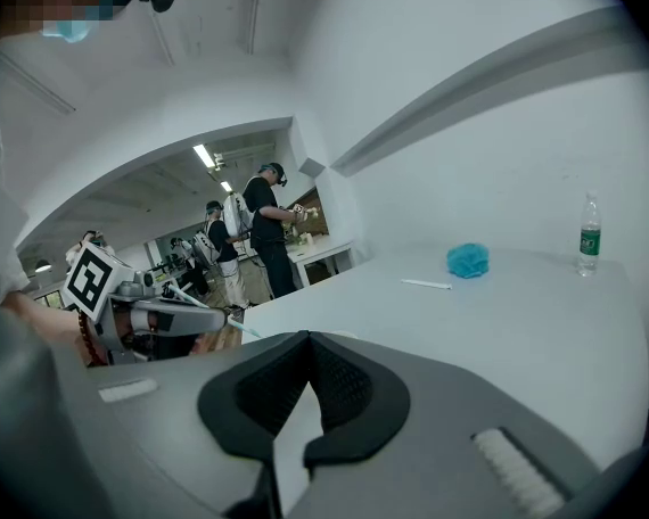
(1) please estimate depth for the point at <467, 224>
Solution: 75.6 centimeters
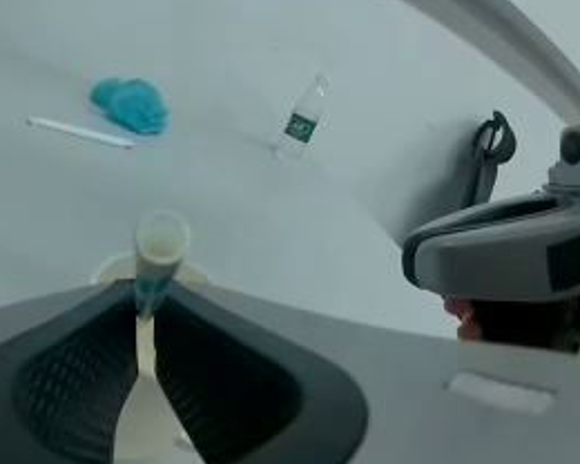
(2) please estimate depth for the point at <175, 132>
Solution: 63.6 centimeters
